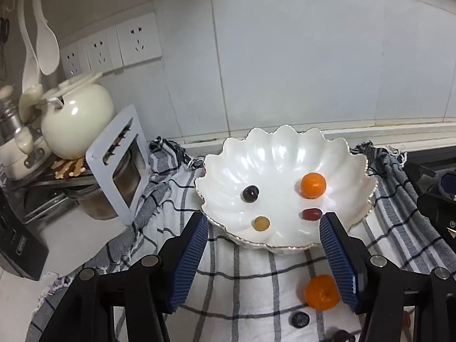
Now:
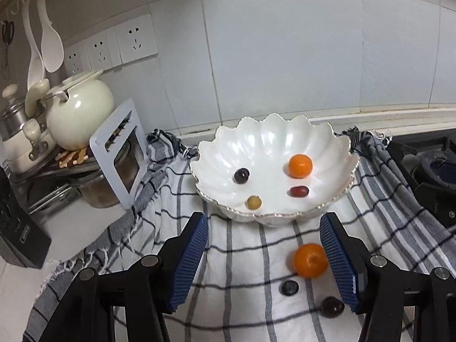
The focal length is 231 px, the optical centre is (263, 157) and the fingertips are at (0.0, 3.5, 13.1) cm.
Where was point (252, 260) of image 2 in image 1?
[261, 287]
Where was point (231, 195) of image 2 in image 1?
[238, 216]
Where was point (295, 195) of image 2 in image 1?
[307, 218]
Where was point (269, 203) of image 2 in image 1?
[279, 224]
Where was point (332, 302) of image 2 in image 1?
[343, 336]
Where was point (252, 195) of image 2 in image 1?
[261, 216]
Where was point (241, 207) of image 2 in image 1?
[249, 231]
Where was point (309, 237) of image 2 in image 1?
[321, 266]
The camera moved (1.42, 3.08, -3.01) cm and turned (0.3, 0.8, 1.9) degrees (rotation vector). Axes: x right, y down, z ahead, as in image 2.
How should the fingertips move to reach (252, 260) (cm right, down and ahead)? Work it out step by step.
In image 1: (261, 287)
Lens distortion: too large to triangulate
Depth ≈ 29.5 cm
Right of the camera ≈ -1.5 cm
Down from the camera ≈ 14.2 cm
Offset = (right, down, depth) − fingertips = (-1.5, 14.2, 29.5) − (0.0, 3.5, 13.1) = (-1.5, 10.7, 16.4) cm
Between the fingers? no
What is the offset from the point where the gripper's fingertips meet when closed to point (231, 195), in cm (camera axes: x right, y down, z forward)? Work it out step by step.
In image 1: (238, 216)
Lens distortion: small
Corrected for the turn = (238, 216) rotated by (-0.3, -0.8, -1.9) degrees = (237, 218)
Parallax in y = 218 − 195 = 23 px
Pixels from centre = 218 − 157 = 61 px
Depth = (focal length × move down − pixels from centre × move ahead) ÷ parallax = (231 × 3.08 − 61 × (-3.01)) ÷ 23 = (711.48 − (-183.61)) ÷ 23 = 895.09 ÷ 23 = 38.9 cm
Right of the camera ≈ -5.6 cm
Down from the camera ≈ 6.6 cm
Offset = (right, down, depth) − fingertips = (-5.6, 6.6, 38.9) − (0.0, 3.5, 13.1) = (-5.6, 3.1, 25.8) cm
Between the fingers? no
